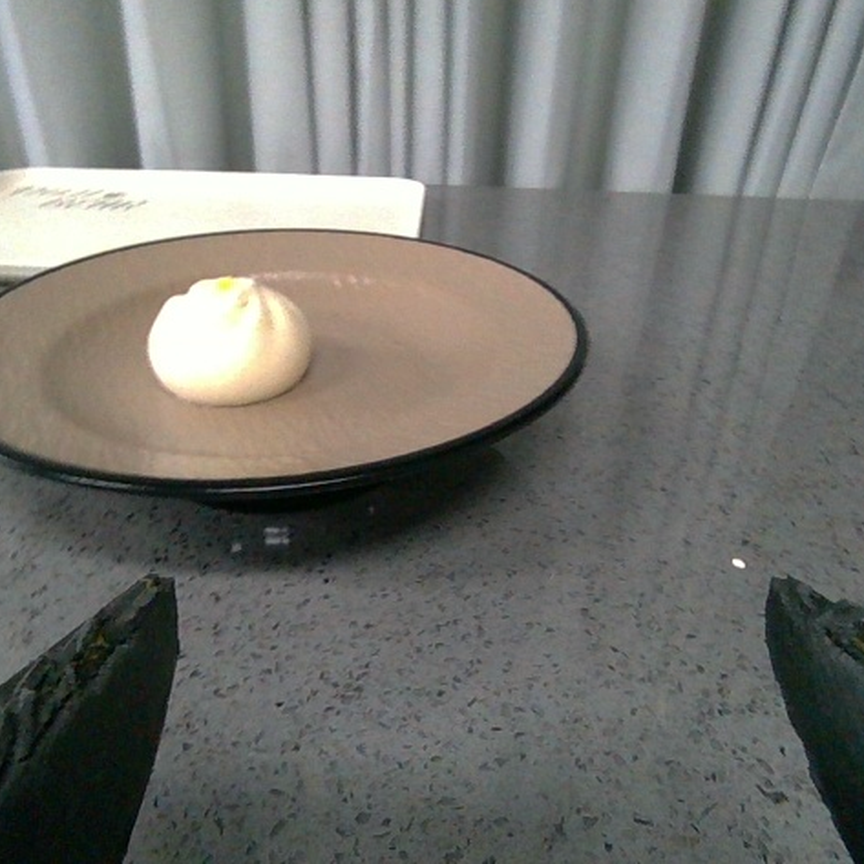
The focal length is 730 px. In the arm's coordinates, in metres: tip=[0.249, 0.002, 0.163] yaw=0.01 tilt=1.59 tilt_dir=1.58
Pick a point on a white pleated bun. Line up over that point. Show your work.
White pleated bun: pixel (231, 344)
Going straight down, the gripper lands: below the picture
Offset right in the picture ≈ -0.064 m
Offset up in the picture ≈ 0.152 m
Picture right, in the arm's axes = (cos(yaw), sin(yaw)) = (cos(0.01), sin(0.01)) = (1.000, 0.010)
Picture up, in the arm's axes = (-sin(yaw), cos(yaw)) = (-0.010, 1.000)
Move = offset right × picture right + offset up × picture up = -0.064 × (1.000, 0.010) + 0.152 × (-0.010, 1.000) = (-0.066, 0.151) m
Goal = tip + move = (0.249, 0.002) + (-0.066, 0.151) = (0.183, 0.153) m
Length of the move = √((-0.066)² + 0.151²) = 0.165 m
Already lined up (within 0.02 m)? 0.165 ≥ 0.02, so no
